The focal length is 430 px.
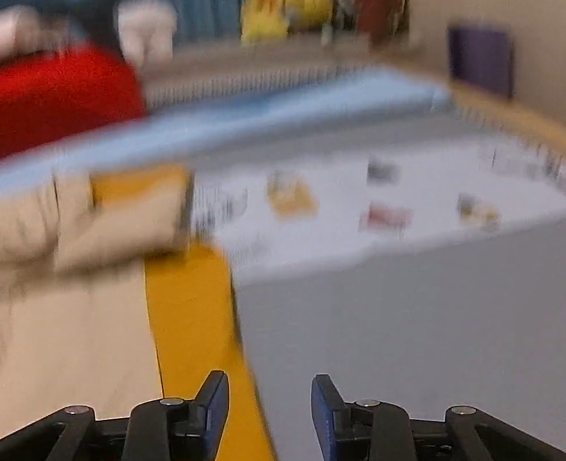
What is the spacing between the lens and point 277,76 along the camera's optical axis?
145.6 centimetres

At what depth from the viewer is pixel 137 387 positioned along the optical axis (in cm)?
30.5

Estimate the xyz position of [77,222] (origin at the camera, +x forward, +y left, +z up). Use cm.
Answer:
(56.2, 28.8, 1.7)

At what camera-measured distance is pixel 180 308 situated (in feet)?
1.303

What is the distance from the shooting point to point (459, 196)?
575 millimetres

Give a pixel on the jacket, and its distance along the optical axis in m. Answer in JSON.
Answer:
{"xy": [14, 357], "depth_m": 0.338}

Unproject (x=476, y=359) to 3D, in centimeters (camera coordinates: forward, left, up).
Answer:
(31.0, -15.5, -9.9)

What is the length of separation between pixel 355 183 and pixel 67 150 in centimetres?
65.4

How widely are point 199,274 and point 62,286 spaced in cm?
16.3

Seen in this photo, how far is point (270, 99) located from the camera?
1.150m

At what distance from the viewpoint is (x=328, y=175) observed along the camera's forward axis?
2.211 ft

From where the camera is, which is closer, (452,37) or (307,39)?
(452,37)

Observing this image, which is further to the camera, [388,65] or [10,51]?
[388,65]

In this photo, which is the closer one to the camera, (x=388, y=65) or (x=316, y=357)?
(x=316, y=357)

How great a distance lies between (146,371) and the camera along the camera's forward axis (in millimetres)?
322

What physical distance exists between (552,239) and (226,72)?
4.018 feet

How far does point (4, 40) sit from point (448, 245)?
1.096 m

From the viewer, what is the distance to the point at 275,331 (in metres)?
0.361
